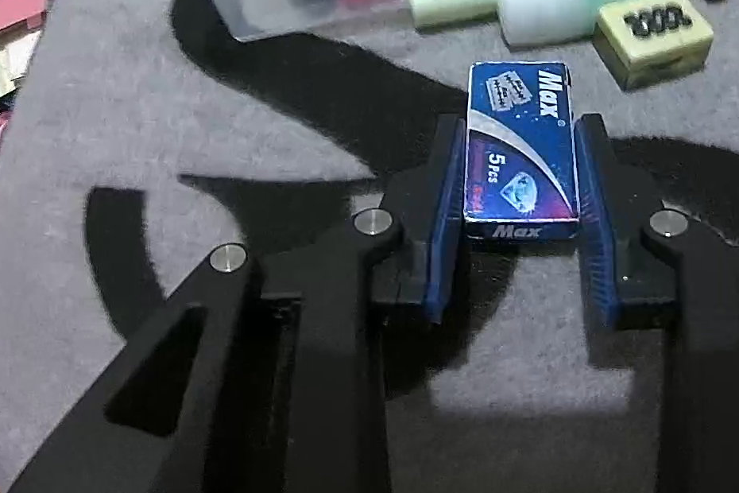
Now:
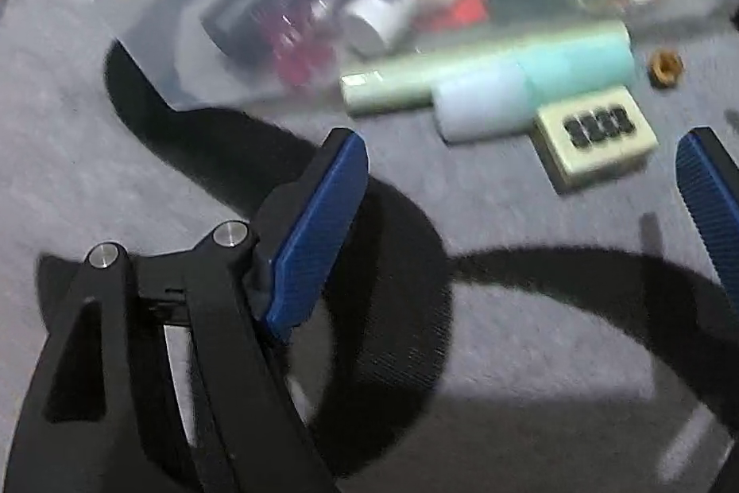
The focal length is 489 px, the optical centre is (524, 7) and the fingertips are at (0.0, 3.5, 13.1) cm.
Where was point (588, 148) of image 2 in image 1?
[650, 38]
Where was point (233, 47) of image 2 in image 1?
out of view
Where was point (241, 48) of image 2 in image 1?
out of view
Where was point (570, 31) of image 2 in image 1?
out of view
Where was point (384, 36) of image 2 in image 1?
out of view
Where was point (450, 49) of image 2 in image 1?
out of view
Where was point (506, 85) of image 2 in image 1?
out of view
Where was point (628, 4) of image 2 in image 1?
out of view
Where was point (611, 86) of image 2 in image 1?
out of view
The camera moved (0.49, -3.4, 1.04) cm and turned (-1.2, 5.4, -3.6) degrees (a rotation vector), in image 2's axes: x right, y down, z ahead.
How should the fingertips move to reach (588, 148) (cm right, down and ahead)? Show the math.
In image 1: (650, 38)
Lens distortion: small
With the camera's turn undone = (650, 38) rotated by (1.2, -5.4, 3.6) degrees = (600, 33)
Shift in y = 33 - 148 = -115 px
Pixels from centre = 33 - 7 = 26 px
Depth = (focal length * move down - pixels from centre * move ahead) / shift = (489 * (-3.4) - 26 * 1.04) / (-115) = (-1662.6 - 27.04) / (-115) = -1689.64 / (-115) = 14.7 cm
Right of the camera: about 2.0 cm
Down from the camera: about 4.4 cm
From the fingertips = (right, down, depth) - fingertips = (2.0, 4.4, 14.7) - (0.0, 3.5, 13.1) = (2.0, 0.9, 1.6) cm
Between the fingers? maybe
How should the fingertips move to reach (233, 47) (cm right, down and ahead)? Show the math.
In image 1: out of view, so can't triangulate
Depth: about 12.9 cm
Right of the camera: about -8.8 cm
Down from the camera: about 1.2 cm
From the fingertips = (right, down, depth) - fingertips = (-8.8, 1.2, 12.9) - (0.0, 3.5, 13.1) = (-8.8, -2.3, -0.2) cm
Between the fingers? no
